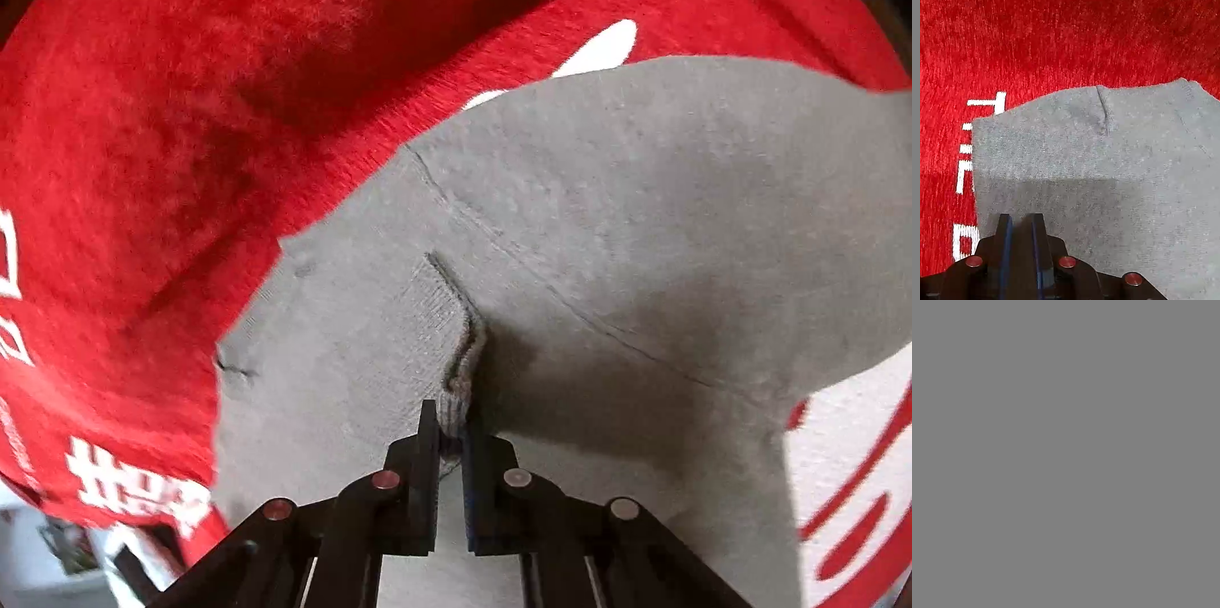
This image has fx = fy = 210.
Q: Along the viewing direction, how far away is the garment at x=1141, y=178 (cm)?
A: about 15.3 cm
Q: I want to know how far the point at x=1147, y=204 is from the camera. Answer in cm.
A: about 14.5 cm
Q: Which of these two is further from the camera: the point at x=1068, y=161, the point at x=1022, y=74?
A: the point at x=1022, y=74
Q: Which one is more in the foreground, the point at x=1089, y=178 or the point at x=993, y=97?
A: the point at x=1089, y=178
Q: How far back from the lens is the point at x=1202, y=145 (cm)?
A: about 18.1 cm
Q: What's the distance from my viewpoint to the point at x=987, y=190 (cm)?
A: about 12.7 cm
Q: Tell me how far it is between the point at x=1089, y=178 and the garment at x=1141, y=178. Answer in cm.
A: about 4.2 cm
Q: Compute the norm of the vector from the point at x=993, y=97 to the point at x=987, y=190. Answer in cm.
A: about 9.4 cm
